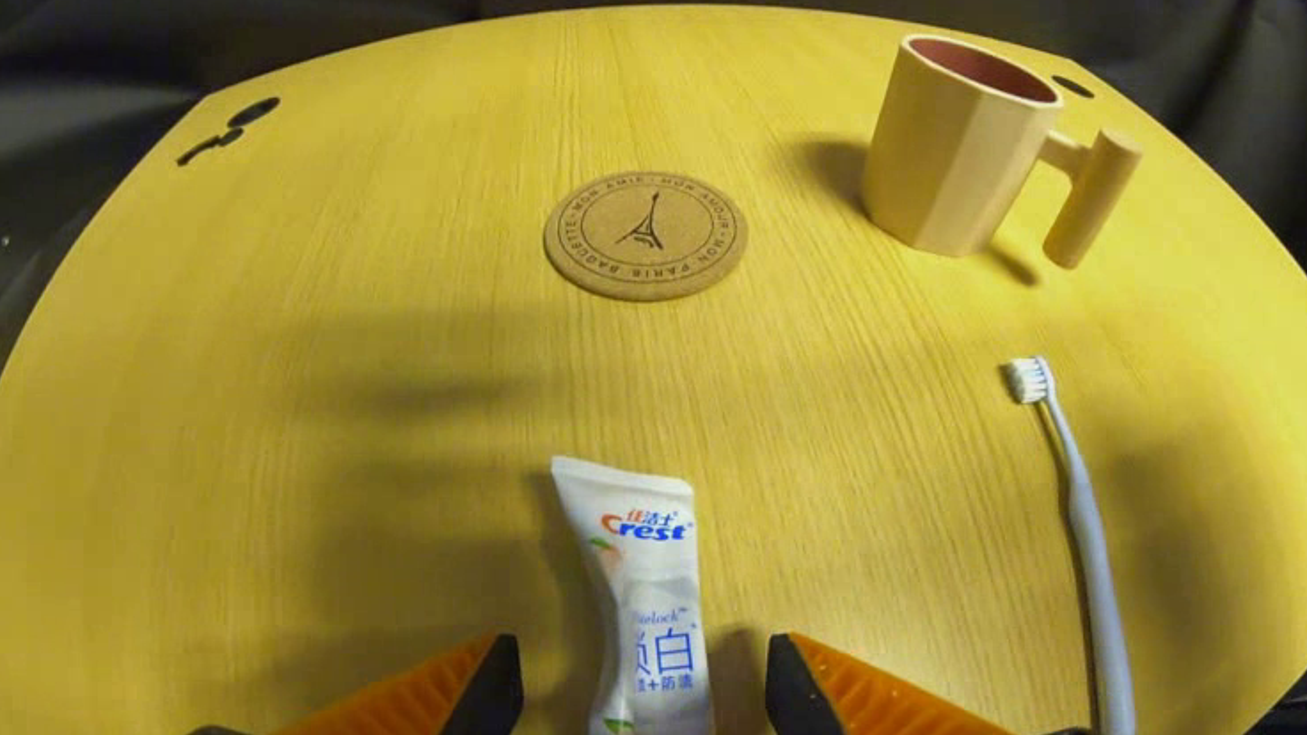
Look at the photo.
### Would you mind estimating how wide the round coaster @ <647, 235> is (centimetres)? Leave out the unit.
9.0

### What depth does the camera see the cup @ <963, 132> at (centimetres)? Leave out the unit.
18.0

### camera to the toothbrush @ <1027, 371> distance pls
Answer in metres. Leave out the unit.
0.199

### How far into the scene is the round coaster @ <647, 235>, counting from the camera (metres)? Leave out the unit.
0.246

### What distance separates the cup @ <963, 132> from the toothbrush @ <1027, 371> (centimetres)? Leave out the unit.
11.5

